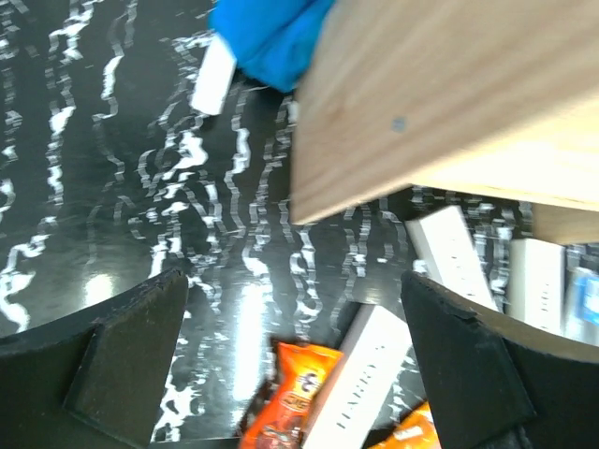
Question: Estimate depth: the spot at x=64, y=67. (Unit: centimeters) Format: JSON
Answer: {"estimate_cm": 35.7}

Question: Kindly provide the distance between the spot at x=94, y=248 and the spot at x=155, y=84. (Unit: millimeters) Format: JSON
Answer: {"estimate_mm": 181}

